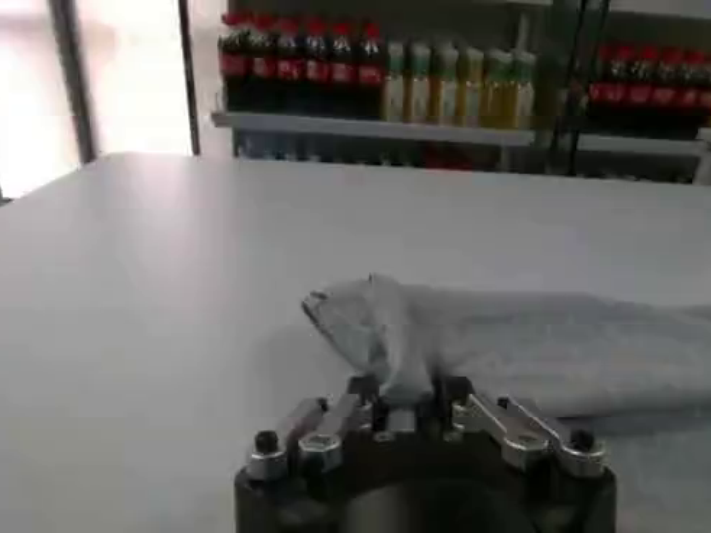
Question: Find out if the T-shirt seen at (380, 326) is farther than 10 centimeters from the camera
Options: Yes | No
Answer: Yes

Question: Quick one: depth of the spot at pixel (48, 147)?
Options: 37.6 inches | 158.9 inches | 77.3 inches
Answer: 77.3 inches

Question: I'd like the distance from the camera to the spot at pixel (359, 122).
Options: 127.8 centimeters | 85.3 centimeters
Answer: 127.8 centimeters

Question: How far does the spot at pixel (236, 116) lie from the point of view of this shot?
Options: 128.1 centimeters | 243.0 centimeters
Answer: 128.1 centimeters

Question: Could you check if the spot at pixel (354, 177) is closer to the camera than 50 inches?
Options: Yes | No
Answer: Yes

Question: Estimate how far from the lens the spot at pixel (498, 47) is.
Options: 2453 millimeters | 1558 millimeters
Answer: 1558 millimeters

